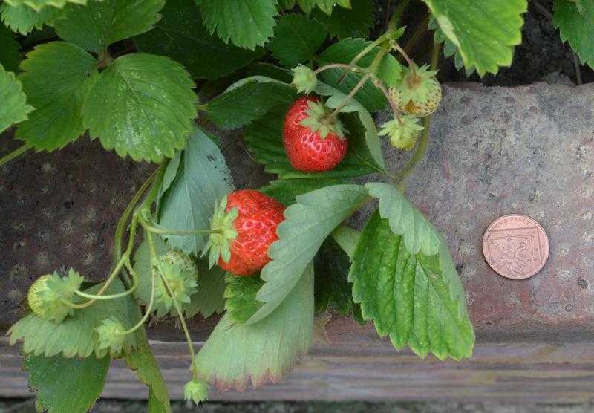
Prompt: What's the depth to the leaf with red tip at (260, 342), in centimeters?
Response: ~34.6 cm

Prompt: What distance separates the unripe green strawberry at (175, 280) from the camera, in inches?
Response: ~13.2 in

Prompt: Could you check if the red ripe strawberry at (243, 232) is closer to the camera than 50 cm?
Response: yes

